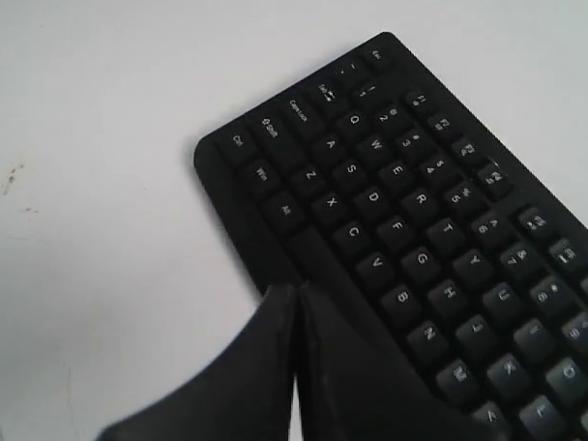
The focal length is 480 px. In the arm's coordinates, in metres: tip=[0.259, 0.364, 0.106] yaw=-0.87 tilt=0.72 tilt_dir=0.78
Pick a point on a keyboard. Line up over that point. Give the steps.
Keyboard: at (361, 185)
Where the gripper would land: (305, 364)
Error right in the picture ≈ 0.029 m
Error up in the picture ≈ 0.087 m
Picture right, in the arm's axes = (cos(yaw), sin(yaw)) = (cos(-0.87), sin(-0.87)) = (0.645, -0.764)
Picture up, in the arm's axes = (-sin(yaw), cos(yaw)) = (0.764, 0.645)
Move = error right · picture right + error up · picture up = 0.029 · (0.645, -0.764) + 0.087 · (0.764, 0.645) = (0.085, 0.034) m
Goal = tip + move = (0.259, 0.364) + (0.085, 0.034) = (0.344, 0.398) m
Distance to move = √(0.085² + 0.034²) = 0.092 m
Lined up to begin with (within 0.02 m)? 0.092 ≥ 0.02, so no
